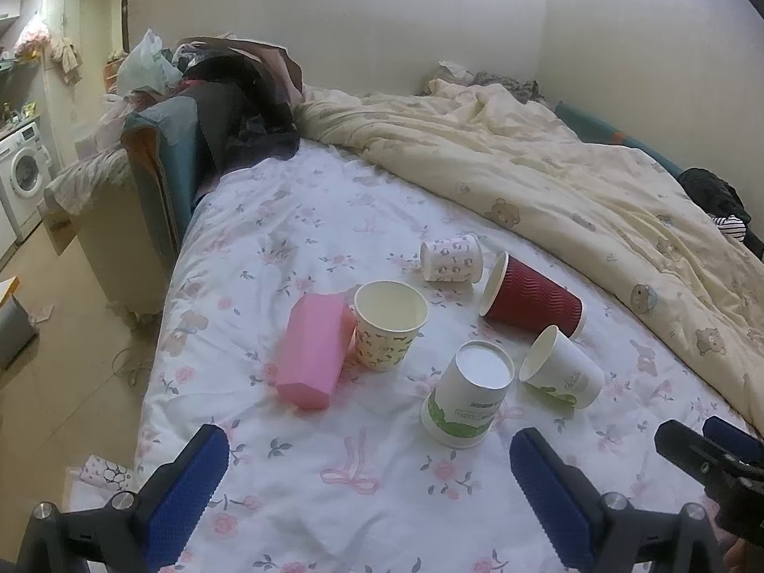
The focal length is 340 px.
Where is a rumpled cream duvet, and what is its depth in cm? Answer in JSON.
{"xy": [585, 173], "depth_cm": 69.6}
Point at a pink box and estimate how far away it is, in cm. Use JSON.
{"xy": [314, 350], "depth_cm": 28.6}
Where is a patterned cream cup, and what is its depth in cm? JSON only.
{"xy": [388, 324], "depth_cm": 29.8}
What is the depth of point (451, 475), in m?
0.27
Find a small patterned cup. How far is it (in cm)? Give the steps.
Pixel: (451, 259)
Edge pixels: (451, 238), (451, 282)
Apparent size = 282 - 238 = 44 px
Physical size: about 5.9 cm
Distance = focal length * physical size / apparent size = 340 * 5.9 / 44 = 45.6 cm
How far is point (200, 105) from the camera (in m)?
0.48
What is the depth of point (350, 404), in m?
0.31
